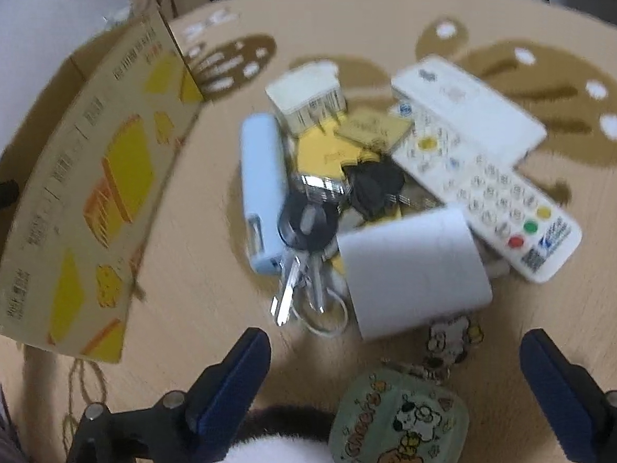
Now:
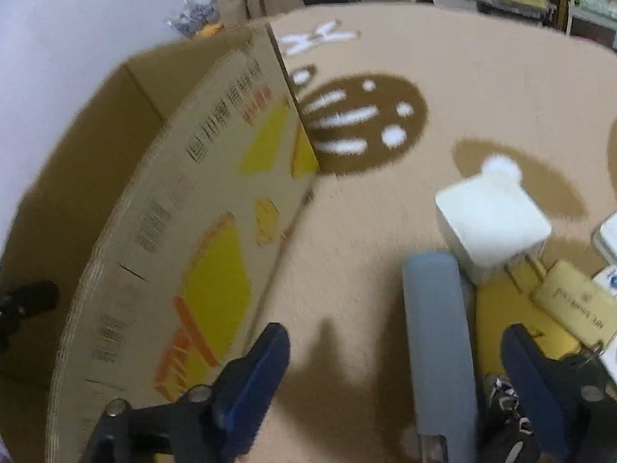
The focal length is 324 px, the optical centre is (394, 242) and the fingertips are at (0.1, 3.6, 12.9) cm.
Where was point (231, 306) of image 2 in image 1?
[140, 179]
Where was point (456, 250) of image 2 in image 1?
[276, 114]
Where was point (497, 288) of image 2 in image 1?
[310, 134]
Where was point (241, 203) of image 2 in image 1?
[145, 110]
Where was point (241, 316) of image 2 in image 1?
[148, 191]
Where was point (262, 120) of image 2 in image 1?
[156, 62]
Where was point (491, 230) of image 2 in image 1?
[297, 94]
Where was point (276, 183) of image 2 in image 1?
[169, 102]
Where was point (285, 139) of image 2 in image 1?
[174, 75]
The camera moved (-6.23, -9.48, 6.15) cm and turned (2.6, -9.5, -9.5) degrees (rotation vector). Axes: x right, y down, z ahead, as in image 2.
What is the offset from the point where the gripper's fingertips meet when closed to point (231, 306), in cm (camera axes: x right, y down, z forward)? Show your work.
Same point in image 1: (140, 179)
Lens distortion: too large to triangulate
Depth ≈ 14.4 cm
Right of the camera ≈ -8.1 cm
Down from the camera ≈ 3.2 cm
Offset = (right, down, depth) - fingertips = (-8.1, 3.2, 14.4) - (0.1, 3.6, 12.9) = (-8.2, -0.4, 1.5) cm
Between the fingers? no
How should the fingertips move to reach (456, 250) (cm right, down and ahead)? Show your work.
Same point in image 1: (276, 114)
Lens distortion: too large to triangulate
Depth ≈ 16.2 cm
Right of the camera = (x - centre x) · depth / focal length = (456 - 394) · 16.2 / 324 = 3.1 cm
Down from the camera = (y - centre y) · depth / focal length = (250 - 242) · 16.2 / 324 = 0.4 cm
Offset = (right, down, depth) - fingertips = (3.1, 0.4, 16.2) - (0.1, 3.6, 12.9) = (3.0, -3.2, 3.3) cm
Between the fingers? no
